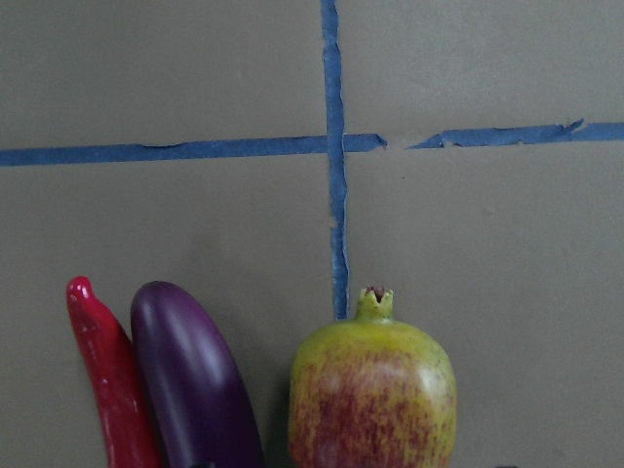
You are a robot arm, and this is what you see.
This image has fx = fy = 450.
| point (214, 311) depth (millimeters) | 242 |
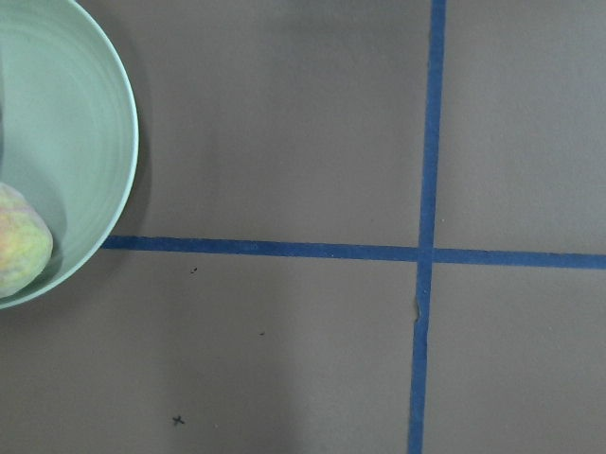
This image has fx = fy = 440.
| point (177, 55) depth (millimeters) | 306 |
